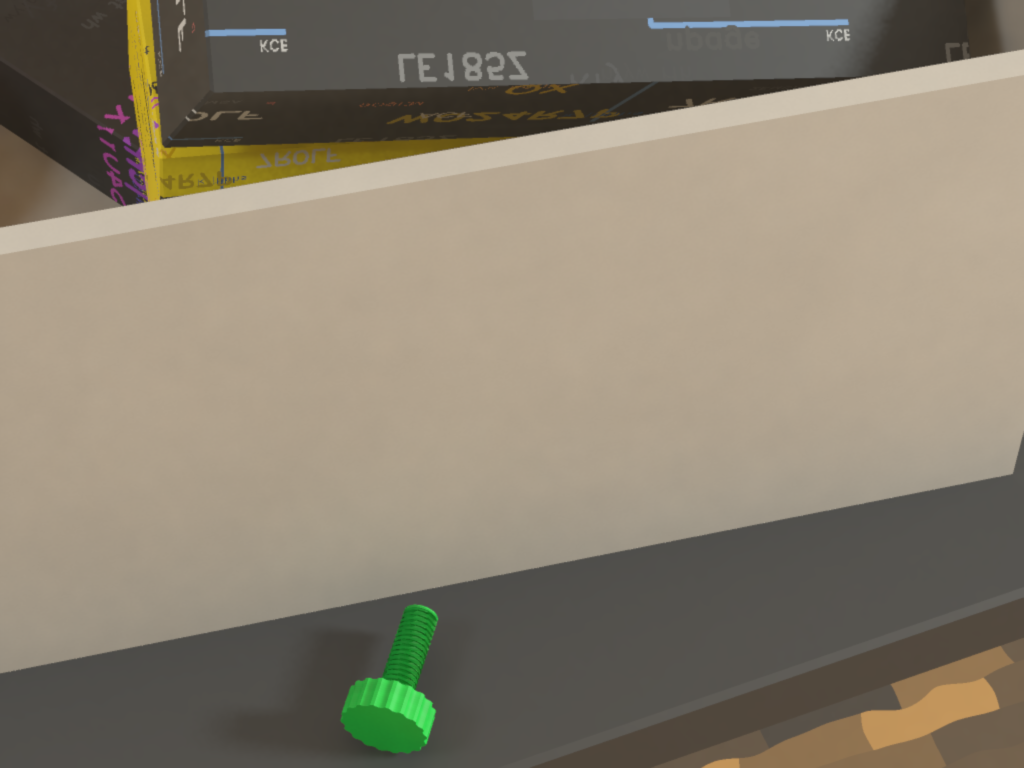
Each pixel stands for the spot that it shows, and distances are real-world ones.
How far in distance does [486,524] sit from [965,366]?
0.452 ft

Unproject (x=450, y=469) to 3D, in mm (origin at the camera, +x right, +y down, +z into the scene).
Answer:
(-16, 23, 659)

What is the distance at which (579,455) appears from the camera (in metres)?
0.67

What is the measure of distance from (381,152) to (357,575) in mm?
118

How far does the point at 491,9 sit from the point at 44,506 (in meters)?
0.17

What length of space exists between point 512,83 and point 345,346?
0.251 feet

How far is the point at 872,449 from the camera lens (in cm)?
69.7

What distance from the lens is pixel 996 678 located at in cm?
163.1

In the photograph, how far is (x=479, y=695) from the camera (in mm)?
681

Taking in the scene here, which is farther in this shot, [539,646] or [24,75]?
[24,75]

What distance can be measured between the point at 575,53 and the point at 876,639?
0.645 feet

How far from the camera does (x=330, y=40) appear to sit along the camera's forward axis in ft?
1.90

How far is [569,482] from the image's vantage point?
2.219ft

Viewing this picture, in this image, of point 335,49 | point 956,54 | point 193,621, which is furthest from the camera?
point 193,621

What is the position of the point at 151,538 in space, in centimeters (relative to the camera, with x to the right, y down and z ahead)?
(-9.5, 4.1, 65.3)

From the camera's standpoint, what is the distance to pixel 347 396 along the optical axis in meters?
0.62

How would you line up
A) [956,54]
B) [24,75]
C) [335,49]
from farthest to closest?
1. [24,75]
2. [956,54]
3. [335,49]

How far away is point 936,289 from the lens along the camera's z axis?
0.65m

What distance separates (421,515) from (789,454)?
0.10 metres

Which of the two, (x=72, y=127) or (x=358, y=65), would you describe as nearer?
(x=358, y=65)

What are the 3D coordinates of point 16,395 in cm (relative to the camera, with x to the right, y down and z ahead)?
(-11.9, 0.3, 59.5)

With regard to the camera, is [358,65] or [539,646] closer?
[358,65]

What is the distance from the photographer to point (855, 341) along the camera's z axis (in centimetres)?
65.5
